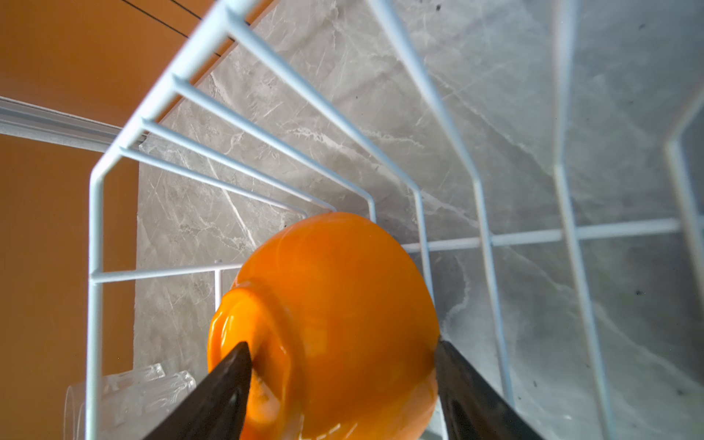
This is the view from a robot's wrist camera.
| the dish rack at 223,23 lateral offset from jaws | 0.9 in left |
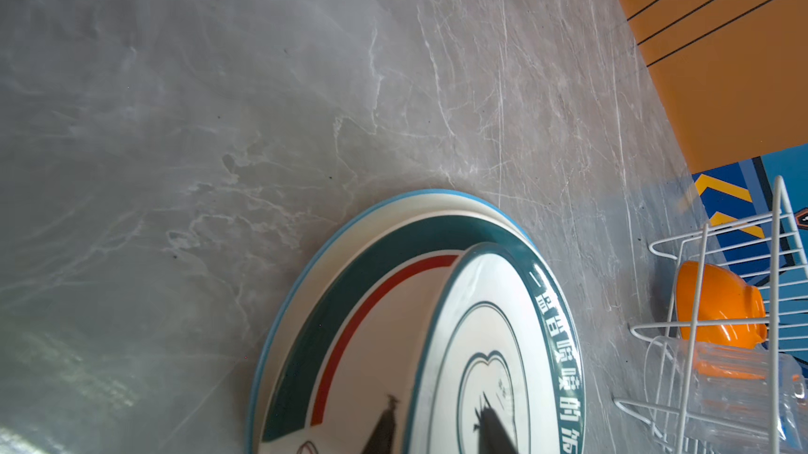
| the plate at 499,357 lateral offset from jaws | 1.3 in right |
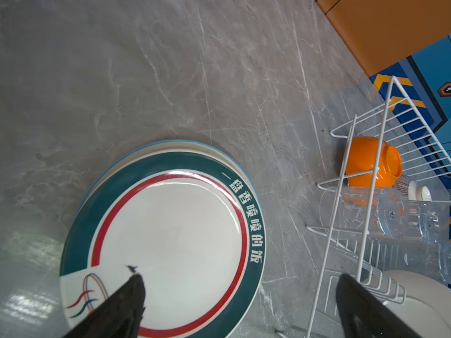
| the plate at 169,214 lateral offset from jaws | 3.1 in left |
